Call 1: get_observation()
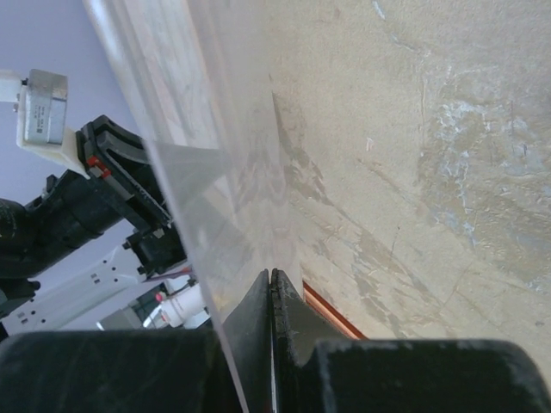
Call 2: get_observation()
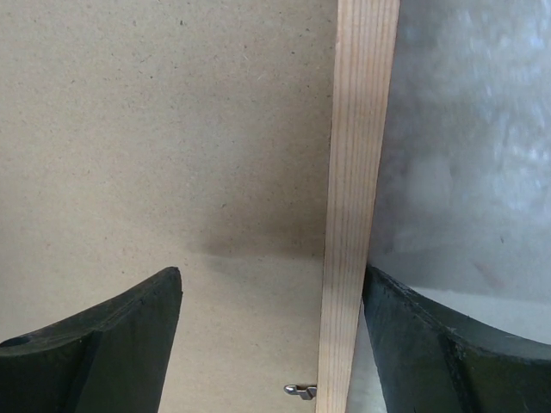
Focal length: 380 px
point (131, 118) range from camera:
0.147 m
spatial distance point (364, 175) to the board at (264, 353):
0.122 m
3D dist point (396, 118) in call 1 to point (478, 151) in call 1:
0.044 m
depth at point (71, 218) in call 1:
0.314 m
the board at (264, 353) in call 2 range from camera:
0.196 m
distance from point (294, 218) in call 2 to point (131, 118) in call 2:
0.076 m
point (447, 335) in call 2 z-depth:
0.078 m
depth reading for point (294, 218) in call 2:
0.148 m
